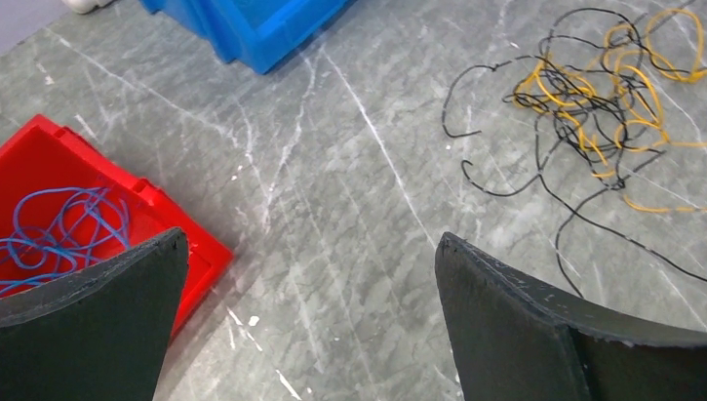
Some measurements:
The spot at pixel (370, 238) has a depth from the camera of 31.7 cm.
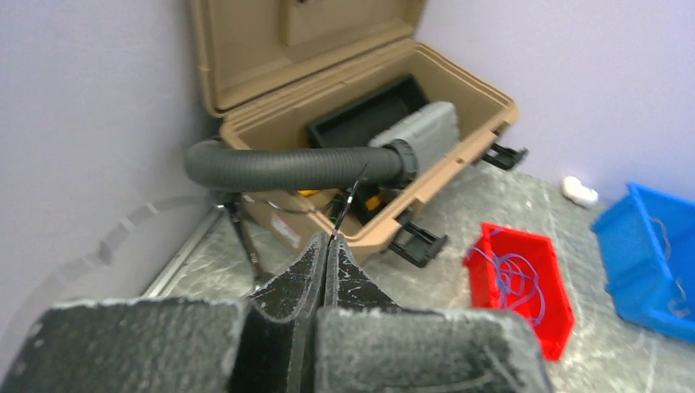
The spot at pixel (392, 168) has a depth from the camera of 44.2 cm.
